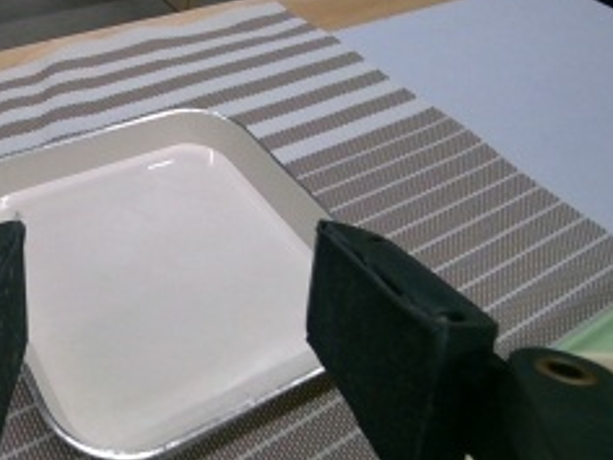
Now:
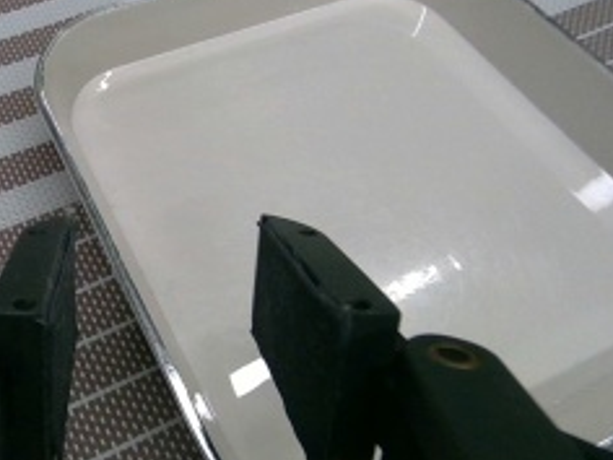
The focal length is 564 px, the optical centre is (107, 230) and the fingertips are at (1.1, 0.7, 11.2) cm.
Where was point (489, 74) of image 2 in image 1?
[253, 195]
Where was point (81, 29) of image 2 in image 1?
out of view
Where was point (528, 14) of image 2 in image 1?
[270, 161]
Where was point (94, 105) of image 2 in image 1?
out of view
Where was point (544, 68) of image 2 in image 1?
[281, 194]
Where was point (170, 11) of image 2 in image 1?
[49, 157]
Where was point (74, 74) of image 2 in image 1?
out of view
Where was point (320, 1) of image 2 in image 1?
[149, 149]
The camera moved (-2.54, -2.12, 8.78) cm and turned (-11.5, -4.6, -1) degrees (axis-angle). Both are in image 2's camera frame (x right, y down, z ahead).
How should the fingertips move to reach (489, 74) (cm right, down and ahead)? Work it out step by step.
Match in image 1: (253, 195)
Lens distortion: small
With the camera's turn undone = (253, 195) rotated by (11.5, 4.6, 1) degrees = (310, 79)
Disparity in x = 310 - 489 = -179 px
Pixels from centre = 310 - 107 = 203 px
Depth = (focal length · move right - pixels from centre · move ahead) / disparity = (564 · (-2.54) - 203 · 8.78) / (-179) = (-1432.56 - 1782.34) / (-179) = -3214.9 / (-179) = 18.0 cm
Right of the camera ≈ 12.4 cm
Down from the camera ≈ -5.0 cm
Offset = (right, down, depth) - fingertips = (12.4, -5.0, 18.0) - (1.1, 0.7, 11.2) = (11.3, -5.7, 6.8) cm
If I closed now, would that point be between the fingertips? no
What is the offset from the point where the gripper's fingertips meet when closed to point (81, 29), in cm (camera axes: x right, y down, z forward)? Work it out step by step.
Match in image 1: out of view, so can't triangulate
Depth by eye ≈ 16.1 cm
Right of the camera = (x - centre x) · depth / focal length = (81 - 107) · 16.1 / 564 = -0.7 cm
Down from the camera = (y - centre y) · depth / focal length = (29 - 230) · 16.1 / 564 = -5.7 cm
Offset = (right, down, depth) - fingertips = (-0.7, -5.7, 16.1) - (1.1, 0.7, 11.2) = (-1.8, -6.4, 4.9) cm
If I closed now, would that point be between the fingertips? no
